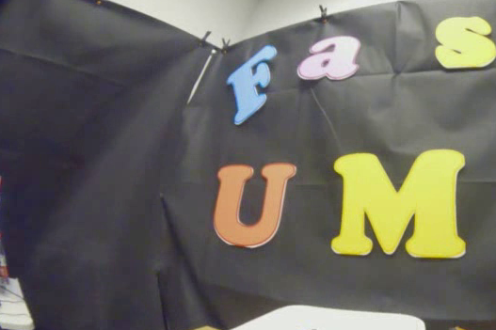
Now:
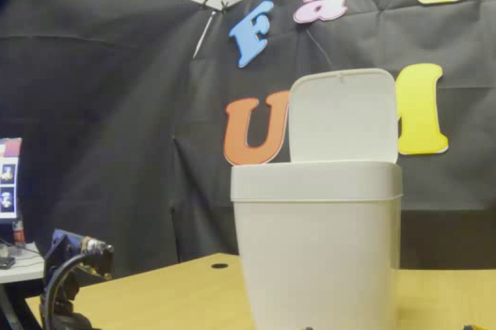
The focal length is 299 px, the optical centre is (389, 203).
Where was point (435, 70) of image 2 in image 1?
[456, 158]
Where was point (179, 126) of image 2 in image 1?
[168, 183]
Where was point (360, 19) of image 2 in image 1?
[372, 82]
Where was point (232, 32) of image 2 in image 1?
[229, 79]
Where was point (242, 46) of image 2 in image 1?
[239, 99]
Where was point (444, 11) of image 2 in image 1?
[469, 79]
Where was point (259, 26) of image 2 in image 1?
[259, 77]
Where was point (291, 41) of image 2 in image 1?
[293, 101]
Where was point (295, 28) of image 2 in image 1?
[298, 85]
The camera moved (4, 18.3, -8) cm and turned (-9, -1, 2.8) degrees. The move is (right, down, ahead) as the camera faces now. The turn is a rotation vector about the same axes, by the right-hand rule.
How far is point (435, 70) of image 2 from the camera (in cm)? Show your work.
In image 1: (456, 158)
Lens distortion: too large to triangulate
Estimated depth ≈ 79.0 cm
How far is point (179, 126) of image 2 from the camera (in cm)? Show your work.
In image 1: (168, 183)
Lens distortion: too large to triangulate
Estimated depth ≈ 102.5 cm
